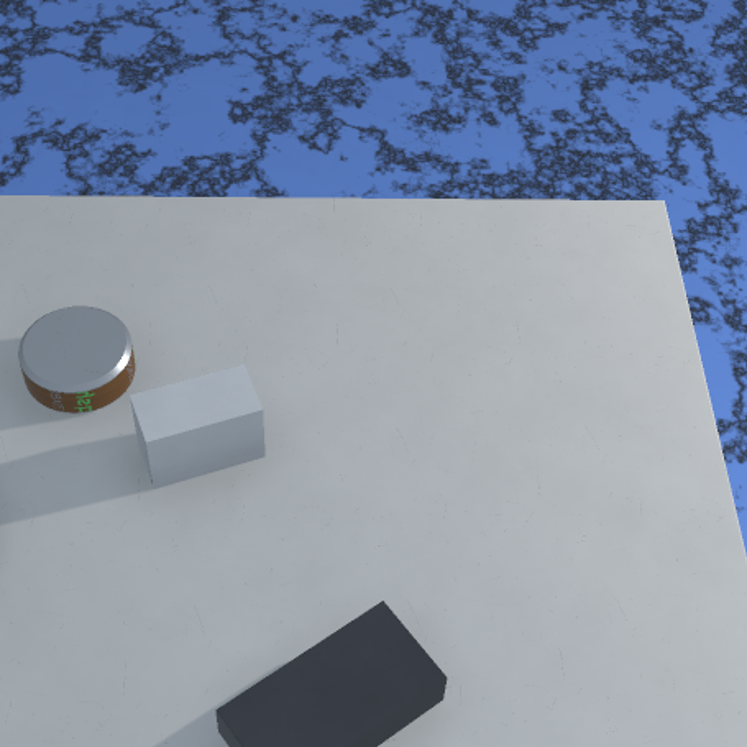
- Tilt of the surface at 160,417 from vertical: 90°
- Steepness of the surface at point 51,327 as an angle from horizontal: 0°
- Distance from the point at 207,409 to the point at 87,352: 12.3 cm
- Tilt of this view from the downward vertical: 38°
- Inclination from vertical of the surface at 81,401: 0°
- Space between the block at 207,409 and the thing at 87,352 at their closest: 4.1 cm
